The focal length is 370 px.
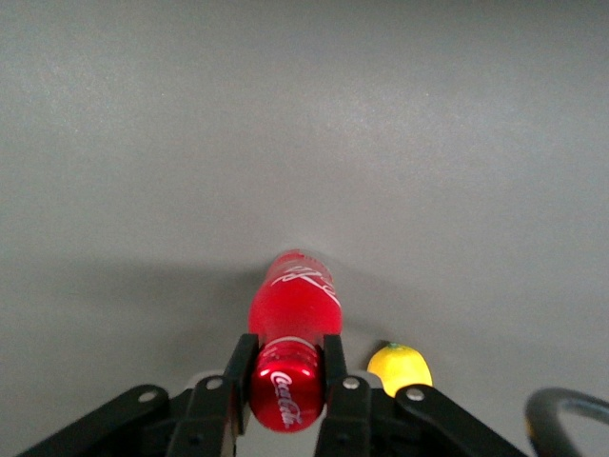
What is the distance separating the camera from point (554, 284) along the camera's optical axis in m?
0.308

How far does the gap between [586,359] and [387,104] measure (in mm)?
279

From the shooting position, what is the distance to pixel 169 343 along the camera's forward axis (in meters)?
0.310

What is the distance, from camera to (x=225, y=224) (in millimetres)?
300

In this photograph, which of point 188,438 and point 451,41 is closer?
point 188,438

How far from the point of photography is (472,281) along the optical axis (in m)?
0.307

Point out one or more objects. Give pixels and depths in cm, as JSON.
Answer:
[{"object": "coke bottle", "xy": [293, 306], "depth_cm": 17.1}]

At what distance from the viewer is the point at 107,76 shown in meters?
0.287

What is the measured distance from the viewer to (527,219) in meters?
0.302

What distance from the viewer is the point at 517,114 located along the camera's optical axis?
29.4 centimetres

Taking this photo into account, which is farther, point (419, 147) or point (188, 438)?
point (419, 147)

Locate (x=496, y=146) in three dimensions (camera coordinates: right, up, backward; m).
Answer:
(0.152, 0.067, -0.296)

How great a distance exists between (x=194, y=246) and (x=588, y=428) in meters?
0.379

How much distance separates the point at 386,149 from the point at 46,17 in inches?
11.23

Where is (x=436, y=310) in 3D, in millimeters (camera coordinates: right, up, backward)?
(108, -69, -309)

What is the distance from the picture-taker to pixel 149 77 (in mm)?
288

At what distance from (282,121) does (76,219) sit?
0.186 metres

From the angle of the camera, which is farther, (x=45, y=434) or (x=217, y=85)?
(x=45, y=434)
